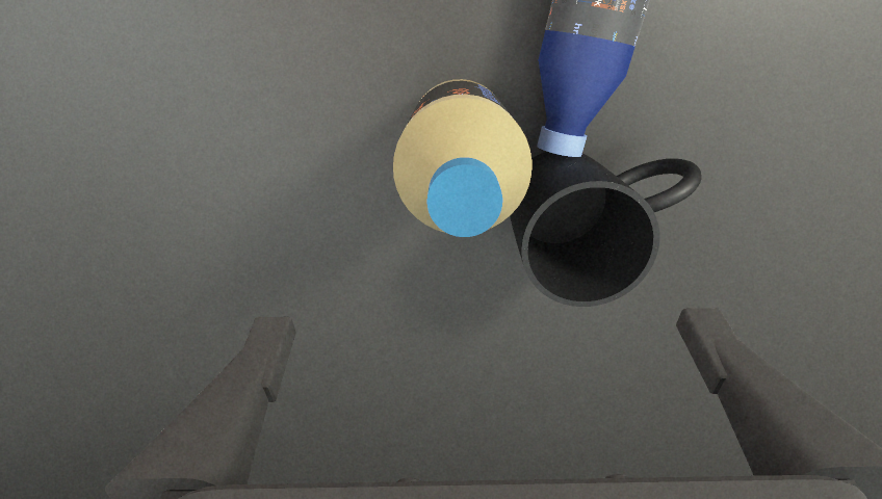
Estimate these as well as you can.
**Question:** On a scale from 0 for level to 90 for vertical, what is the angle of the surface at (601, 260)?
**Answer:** 89°

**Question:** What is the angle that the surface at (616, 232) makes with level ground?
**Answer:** 89°

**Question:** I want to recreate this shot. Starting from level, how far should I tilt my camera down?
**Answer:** 67°

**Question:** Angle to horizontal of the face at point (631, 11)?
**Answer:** 29°

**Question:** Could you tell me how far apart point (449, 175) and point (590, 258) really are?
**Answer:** 18.8 cm

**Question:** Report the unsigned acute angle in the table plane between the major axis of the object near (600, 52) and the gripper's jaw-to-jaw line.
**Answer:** 79°

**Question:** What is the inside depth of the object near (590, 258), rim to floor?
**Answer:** 8.9 cm

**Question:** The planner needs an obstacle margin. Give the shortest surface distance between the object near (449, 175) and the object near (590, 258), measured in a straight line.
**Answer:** 1.7 cm

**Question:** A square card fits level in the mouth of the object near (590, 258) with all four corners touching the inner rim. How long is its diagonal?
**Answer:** 7.2 cm

